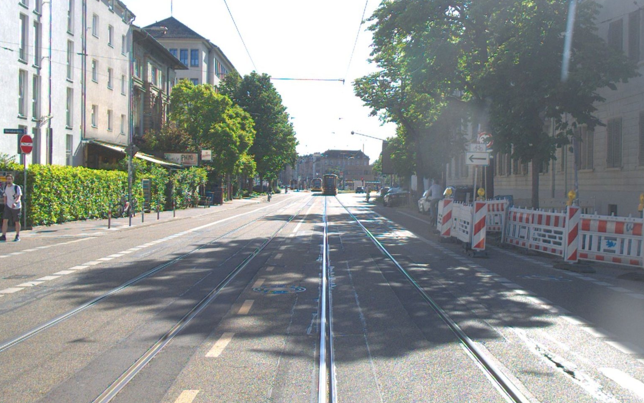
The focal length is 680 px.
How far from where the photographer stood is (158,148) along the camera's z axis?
54.0 meters

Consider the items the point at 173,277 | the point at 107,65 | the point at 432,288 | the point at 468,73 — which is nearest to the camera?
the point at 432,288

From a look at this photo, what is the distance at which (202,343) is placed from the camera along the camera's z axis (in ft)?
22.4

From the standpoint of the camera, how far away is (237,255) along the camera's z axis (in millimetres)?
14795

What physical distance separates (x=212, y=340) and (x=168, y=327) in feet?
3.19

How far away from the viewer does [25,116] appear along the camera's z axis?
35.4 meters

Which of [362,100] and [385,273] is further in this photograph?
[362,100]

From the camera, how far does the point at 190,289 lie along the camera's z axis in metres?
10.0

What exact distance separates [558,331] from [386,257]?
24.3 ft

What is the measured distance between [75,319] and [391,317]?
144 inches

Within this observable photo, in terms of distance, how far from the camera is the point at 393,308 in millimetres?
8525

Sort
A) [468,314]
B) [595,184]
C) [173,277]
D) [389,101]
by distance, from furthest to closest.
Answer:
[389,101]
[595,184]
[173,277]
[468,314]

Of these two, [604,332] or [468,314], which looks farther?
[468,314]

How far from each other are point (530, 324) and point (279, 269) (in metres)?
5.54

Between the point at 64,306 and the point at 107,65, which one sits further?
the point at 107,65

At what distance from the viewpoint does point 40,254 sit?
15095 mm

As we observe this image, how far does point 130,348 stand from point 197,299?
8.92 ft

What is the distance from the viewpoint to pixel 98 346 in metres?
6.54

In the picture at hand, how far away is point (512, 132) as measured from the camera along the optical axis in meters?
20.4

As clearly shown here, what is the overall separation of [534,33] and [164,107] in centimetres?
5140

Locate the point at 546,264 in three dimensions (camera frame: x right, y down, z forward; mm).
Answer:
(4703, 1249, 14078)

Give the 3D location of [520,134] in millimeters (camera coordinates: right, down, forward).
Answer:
(5885, -1880, 19850)

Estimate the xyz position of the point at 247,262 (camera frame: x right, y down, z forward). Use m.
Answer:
(-1.51, 1.17, 13.72)
